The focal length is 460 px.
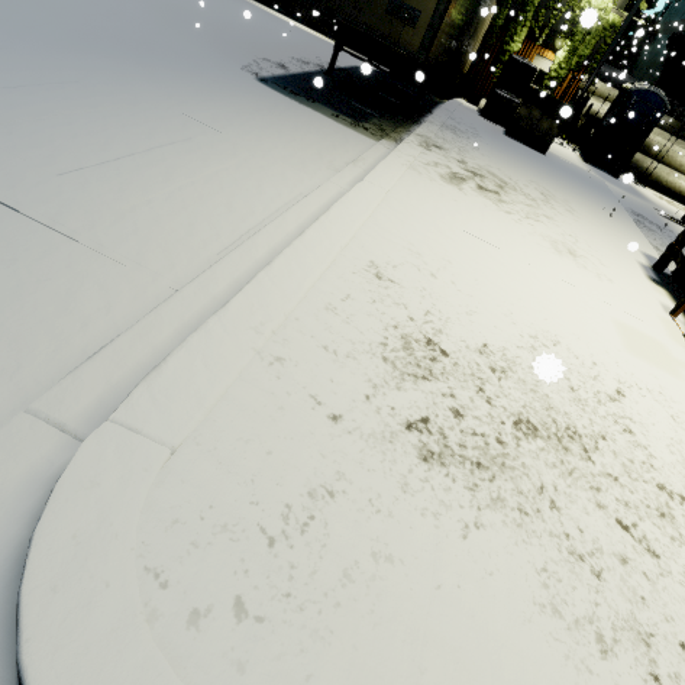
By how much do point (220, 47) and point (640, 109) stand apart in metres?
13.9

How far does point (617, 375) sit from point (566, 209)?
5.56m

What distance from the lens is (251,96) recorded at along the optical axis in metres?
7.38

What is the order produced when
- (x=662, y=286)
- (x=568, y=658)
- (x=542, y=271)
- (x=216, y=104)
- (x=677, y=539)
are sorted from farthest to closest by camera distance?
(x=662, y=286)
(x=216, y=104)
(x=542, y=271)
(x=677, y=539)
(x=568, y=658)

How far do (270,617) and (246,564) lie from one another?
210mm

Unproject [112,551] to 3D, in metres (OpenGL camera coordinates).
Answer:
(-0.80, -0.73, -1.76)

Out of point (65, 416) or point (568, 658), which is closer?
point (568, 658)

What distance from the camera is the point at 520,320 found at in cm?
420

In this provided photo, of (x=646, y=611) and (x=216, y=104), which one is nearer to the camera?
(x=646, y=611)

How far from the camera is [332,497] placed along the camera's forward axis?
2.21 metres

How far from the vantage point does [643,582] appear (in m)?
2.43

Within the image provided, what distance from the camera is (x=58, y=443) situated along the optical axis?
2228 millimetres

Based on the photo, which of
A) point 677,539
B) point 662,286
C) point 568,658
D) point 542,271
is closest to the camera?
point 568,658

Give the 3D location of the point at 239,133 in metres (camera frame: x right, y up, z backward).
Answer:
(-1.29, 2.69, -5.97)

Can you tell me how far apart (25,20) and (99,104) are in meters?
2.48

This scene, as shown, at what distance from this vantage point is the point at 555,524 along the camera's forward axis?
253 cm

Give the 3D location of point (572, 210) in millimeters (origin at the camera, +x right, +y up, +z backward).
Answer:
(4535, 2592, -8558)

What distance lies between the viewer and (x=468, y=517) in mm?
2380

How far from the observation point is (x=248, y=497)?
2.08 metres

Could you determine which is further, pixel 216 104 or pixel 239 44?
pixel 239 44

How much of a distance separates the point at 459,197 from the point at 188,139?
3.62 m

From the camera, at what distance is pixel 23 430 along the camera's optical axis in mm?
2211

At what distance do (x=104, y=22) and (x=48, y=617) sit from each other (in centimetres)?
886
